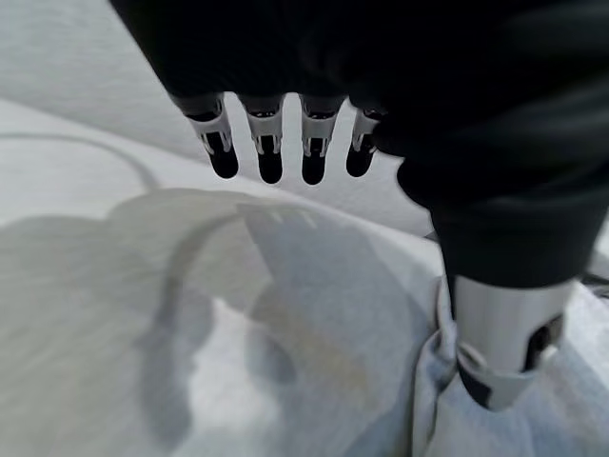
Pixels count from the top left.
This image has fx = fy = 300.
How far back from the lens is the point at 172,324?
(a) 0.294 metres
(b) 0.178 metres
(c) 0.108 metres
c
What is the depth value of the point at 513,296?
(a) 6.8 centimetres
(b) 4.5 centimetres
a
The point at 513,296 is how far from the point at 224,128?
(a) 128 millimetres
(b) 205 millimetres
a
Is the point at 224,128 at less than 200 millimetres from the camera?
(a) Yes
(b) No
a
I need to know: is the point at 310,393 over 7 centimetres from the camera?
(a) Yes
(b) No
a
